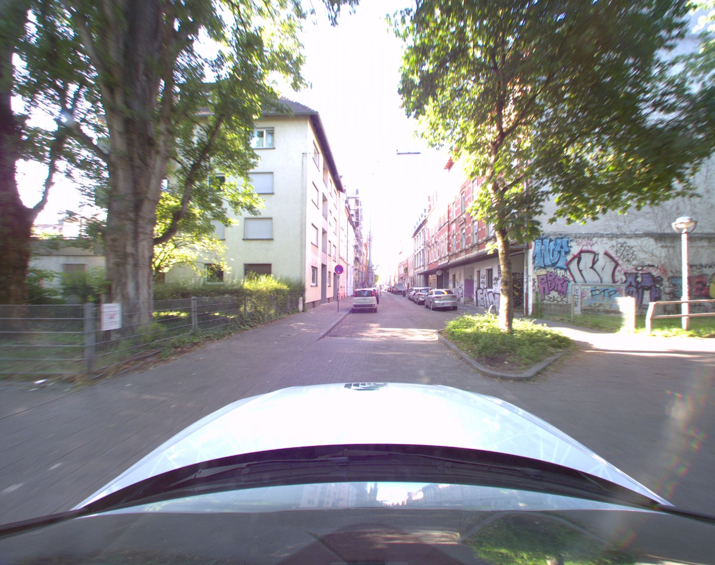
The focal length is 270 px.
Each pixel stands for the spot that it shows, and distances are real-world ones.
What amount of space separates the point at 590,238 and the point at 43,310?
22591mm

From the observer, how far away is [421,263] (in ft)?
153

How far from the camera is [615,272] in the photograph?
13116 mm

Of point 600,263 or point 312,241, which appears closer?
point 600,263

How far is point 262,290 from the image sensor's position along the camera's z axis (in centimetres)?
1020

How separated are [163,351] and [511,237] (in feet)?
26.6

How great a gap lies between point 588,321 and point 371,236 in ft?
133

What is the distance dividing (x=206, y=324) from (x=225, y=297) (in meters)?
1.19

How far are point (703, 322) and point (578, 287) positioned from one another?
153 inches

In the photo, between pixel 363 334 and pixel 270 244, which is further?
pixel 270 244

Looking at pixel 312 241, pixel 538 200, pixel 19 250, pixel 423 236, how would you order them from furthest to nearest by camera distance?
pixel 423 236, pixel 312 241, pixel 19 250, pixel 538 200

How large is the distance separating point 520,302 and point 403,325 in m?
9.81

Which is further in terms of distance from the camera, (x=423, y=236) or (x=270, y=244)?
(x=423, y=236)

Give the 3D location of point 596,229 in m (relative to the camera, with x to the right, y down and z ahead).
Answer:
(11.60, -2.51, 13.28)

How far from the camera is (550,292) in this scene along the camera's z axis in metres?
13.3

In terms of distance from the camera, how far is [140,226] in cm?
592

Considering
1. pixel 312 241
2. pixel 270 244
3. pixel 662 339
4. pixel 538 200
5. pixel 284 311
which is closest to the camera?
pixel 538 200

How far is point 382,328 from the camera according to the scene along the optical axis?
1020cm

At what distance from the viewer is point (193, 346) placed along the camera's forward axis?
20.0 ft

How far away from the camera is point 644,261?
13044 mm

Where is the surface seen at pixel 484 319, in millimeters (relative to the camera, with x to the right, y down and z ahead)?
(3920, 1240, 8616)

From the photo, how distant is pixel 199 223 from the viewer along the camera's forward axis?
7.65m

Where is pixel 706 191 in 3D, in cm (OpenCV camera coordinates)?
(1676, -431, 1306)
